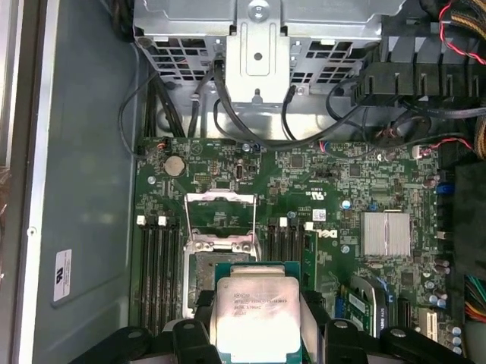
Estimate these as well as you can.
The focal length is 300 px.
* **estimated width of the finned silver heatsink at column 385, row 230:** 47 mm
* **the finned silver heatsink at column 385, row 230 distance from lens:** 287 mm
